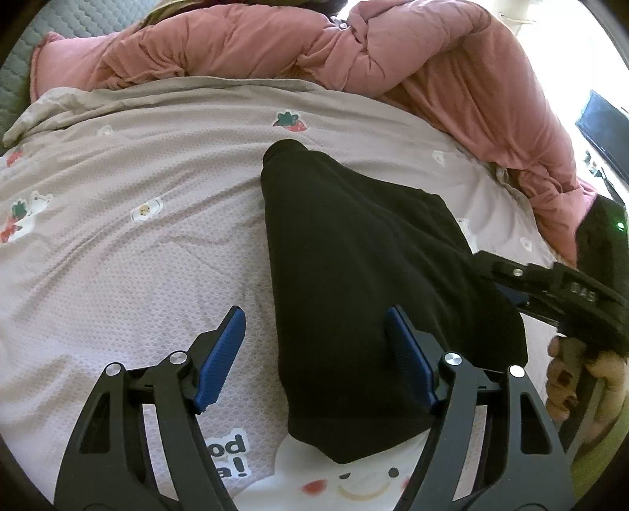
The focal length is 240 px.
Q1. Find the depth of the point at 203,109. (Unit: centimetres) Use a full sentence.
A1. The point at 203,109 is at a depth of 30.1 centimetres.

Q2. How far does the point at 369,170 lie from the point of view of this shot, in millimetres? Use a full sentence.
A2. The range from the camera to the point at 369,170 is 302 millimetres.

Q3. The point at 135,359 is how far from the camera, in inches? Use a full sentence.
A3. The point at 135,359 sits 4.5 inches from the camera.

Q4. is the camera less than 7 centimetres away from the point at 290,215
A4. No.

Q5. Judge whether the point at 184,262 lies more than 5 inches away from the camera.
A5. Yes.

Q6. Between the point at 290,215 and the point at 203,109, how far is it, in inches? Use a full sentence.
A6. The real-world distance between the point at 203,109 and the point at 290,215 is approximately 11.4 inches.

